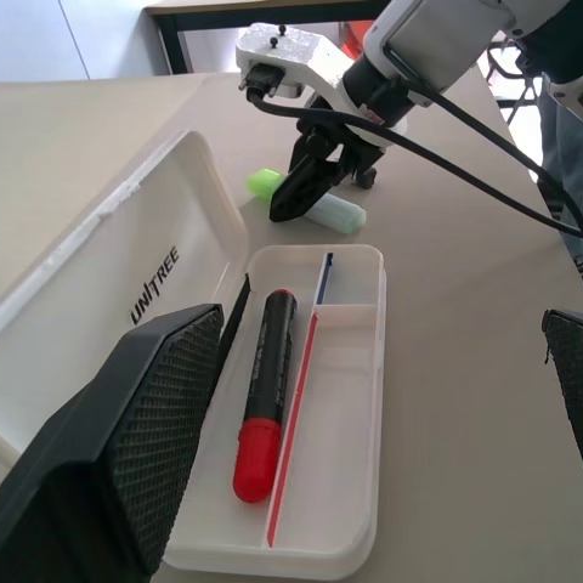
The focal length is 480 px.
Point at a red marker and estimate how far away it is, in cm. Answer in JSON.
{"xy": [259, 436], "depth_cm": 19.8}
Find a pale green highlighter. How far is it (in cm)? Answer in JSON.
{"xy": [334, 213], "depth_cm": 34.4}
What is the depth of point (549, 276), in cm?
28.9
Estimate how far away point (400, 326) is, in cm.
26.3
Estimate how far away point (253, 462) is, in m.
0.190
